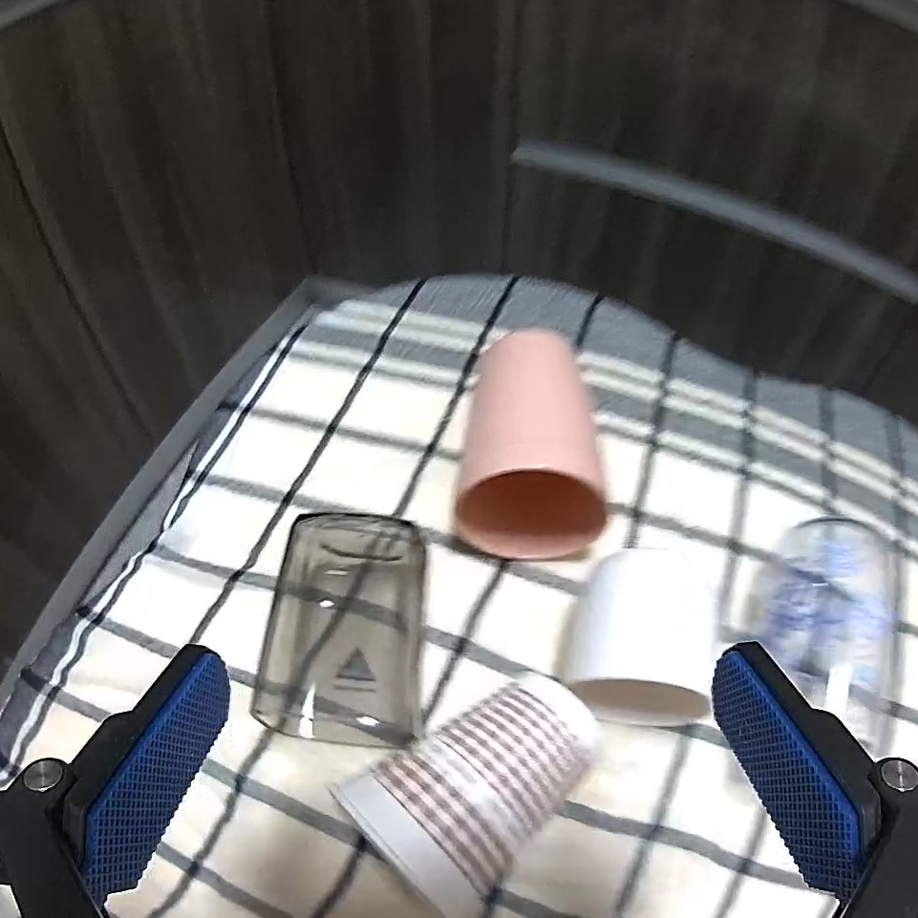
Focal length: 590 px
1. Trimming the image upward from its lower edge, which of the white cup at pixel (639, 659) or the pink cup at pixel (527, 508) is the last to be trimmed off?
the pink cup
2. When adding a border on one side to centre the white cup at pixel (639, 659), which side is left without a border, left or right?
left
